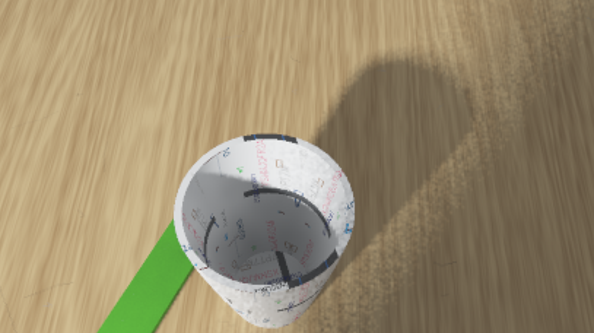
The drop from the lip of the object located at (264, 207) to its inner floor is 78 millimetres.
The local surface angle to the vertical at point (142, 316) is 90 degrees.
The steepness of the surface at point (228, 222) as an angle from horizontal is 80 degrees.
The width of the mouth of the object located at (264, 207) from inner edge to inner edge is 62 millimetres.
